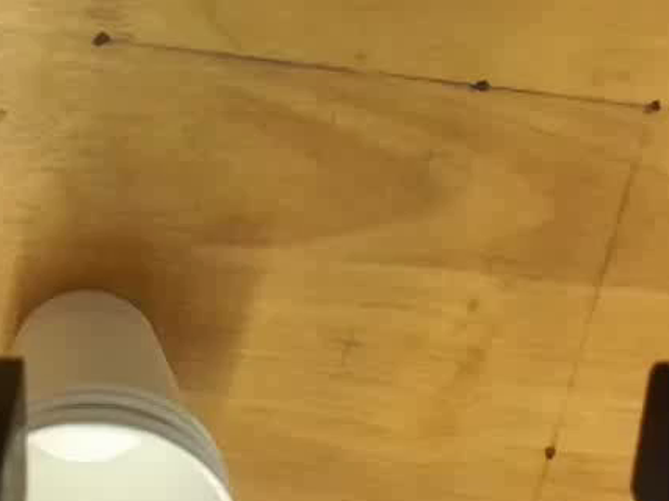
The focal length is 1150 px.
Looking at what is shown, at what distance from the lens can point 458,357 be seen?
49.2 centimetres

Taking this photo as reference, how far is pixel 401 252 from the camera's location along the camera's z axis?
0.469m

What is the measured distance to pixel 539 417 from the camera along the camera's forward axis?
1.673 ft

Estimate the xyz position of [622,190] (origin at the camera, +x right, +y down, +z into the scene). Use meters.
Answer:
(0.110, -0.024, 0.479)

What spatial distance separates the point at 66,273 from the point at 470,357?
0.171 m

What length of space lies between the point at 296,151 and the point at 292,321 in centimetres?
7.2

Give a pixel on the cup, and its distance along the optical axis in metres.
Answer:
(96, 364), 0.372 metres

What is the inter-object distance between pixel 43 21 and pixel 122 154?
0.059 meters

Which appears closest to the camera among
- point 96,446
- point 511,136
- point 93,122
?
point 96,446

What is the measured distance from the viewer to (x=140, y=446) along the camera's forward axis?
33.1 centimetres

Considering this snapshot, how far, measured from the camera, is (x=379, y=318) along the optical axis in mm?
478

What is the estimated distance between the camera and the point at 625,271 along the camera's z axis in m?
0.493

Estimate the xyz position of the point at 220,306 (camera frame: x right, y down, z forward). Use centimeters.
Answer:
(-4.6, 2.2, 46.1)

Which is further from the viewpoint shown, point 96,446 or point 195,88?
point 195,88

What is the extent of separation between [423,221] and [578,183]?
61 millimetres

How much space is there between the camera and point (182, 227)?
445 mm

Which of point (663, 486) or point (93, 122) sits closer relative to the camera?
point (663, 486)

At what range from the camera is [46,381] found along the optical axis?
0.360 metres
